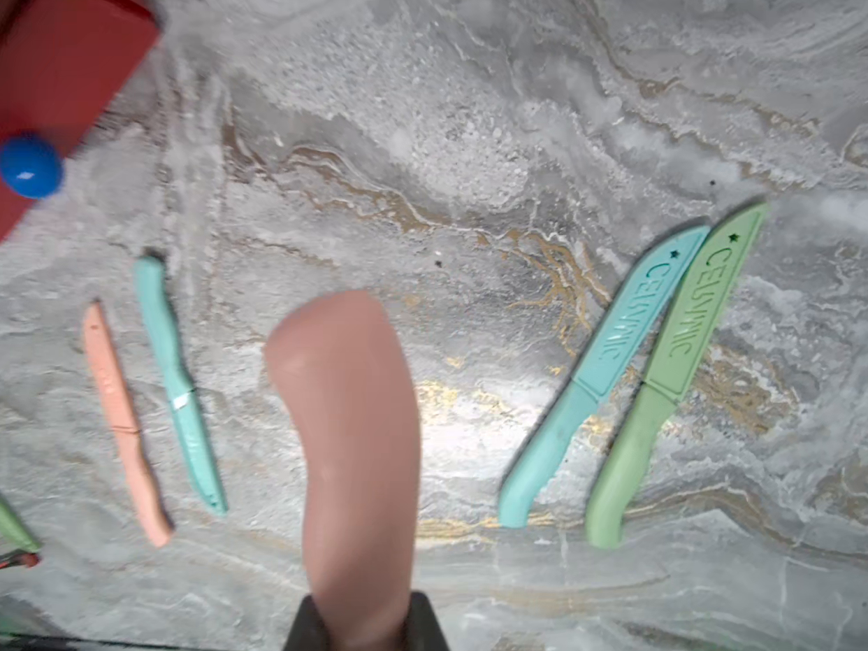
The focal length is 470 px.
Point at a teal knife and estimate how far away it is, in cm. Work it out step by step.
Location: (648, 286)
Edge pixels: (504, 526), (682, 229)
Apparent span = sqrt((682 - 504)^2 + (526 - 229)^2) = 346 px
Real span ≈ 16.6 cm
Distance = focal length * real span / apparent span = 470 * 16.6 / 346 = 22.5 cm
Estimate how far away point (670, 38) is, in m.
0.196
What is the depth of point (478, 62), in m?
0.216
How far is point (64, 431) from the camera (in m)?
0.347
